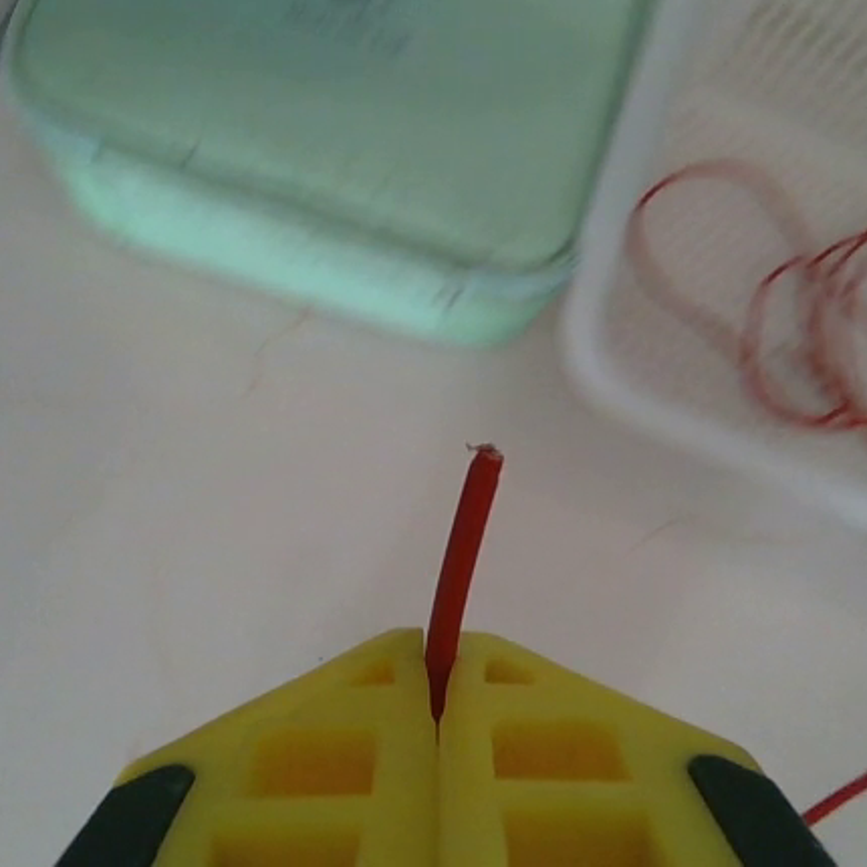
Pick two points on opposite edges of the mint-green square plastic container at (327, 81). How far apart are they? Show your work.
Physical size ≈ 23.6 cm
Edges: (29, 121), (611, 121)
Size in pixels = 611 - 29 = 582 px
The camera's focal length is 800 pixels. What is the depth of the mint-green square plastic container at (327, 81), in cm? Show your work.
Distance from the camera = focal length · physical size / size in pixels = 800 · 23.6 / 582 = 32.4 cm
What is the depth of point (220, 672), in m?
0.356
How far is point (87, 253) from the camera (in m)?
0.389
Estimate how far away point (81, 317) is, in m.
0.382
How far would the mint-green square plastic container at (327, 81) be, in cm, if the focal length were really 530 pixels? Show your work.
Distance from the camera = focal length · physical size / size in pixels = 530 · 23.6 / 582 = 21.5 cm
